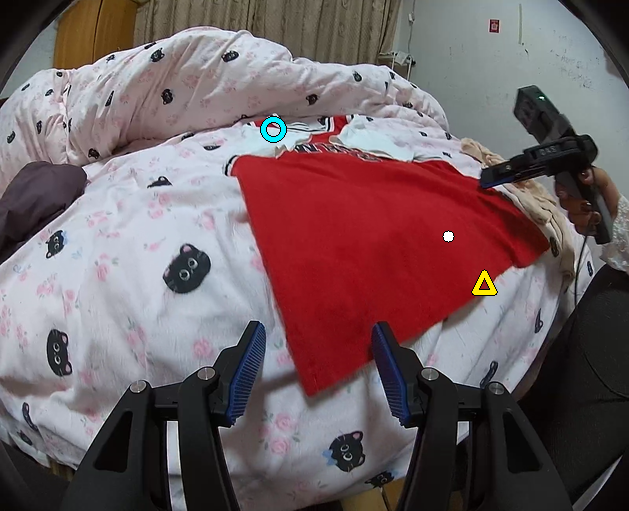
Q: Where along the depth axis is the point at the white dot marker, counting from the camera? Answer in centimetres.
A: 17.0 centimetres
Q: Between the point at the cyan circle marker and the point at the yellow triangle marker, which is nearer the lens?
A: the point at the yellow triangle marker
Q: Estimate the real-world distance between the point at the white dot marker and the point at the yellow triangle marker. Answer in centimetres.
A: 4.8 centimetres
